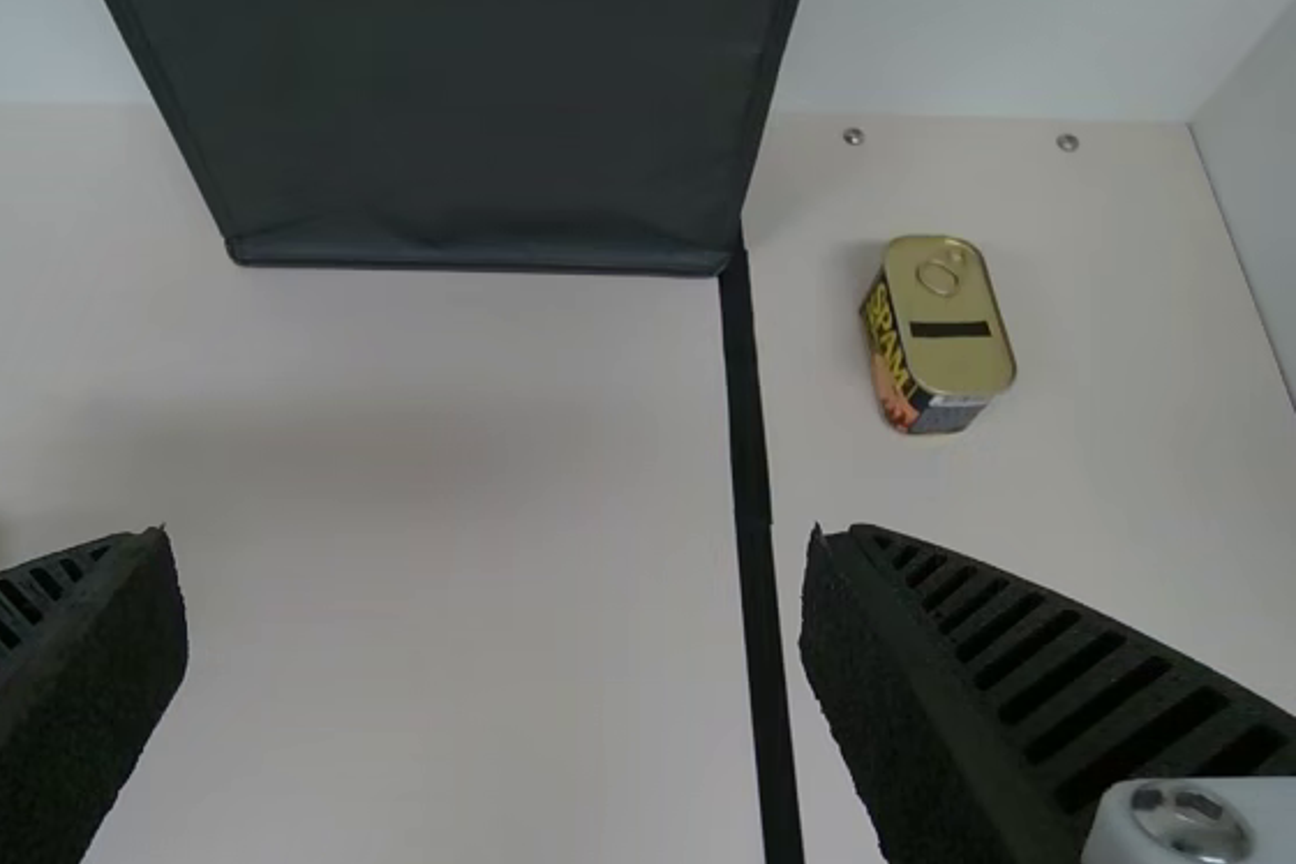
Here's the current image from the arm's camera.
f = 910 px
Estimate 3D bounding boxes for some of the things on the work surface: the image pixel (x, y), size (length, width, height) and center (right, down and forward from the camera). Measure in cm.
gold tin can: [941, 352]; [10.1, 6.1, 4.6]; [14.9, -4.7, 50.9] cm

